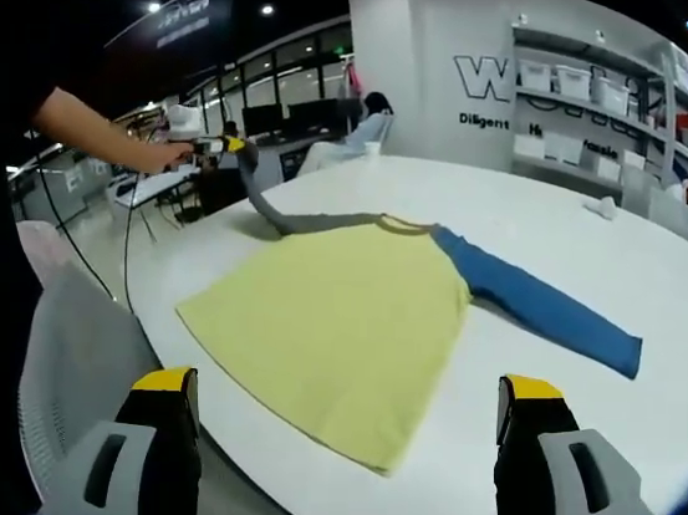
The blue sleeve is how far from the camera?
30 centimetres

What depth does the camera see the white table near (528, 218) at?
53 centimetres

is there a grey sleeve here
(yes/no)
Yes

